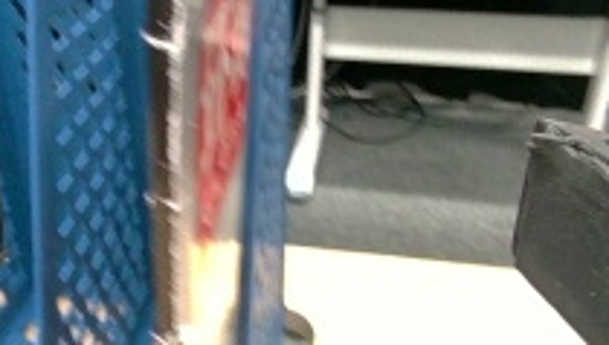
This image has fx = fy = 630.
depth offset the spot at (x=445, y=91) relative to the spot at (x=146, y=279) - 1.75 metres
the spot at (x=482, y=129) behind the spot at (x=117, y=195) (depth) - 1.68 metres
true distance the spot at (x=482, y=129) to the spot at (x=445, y=91) - 0.21 metres
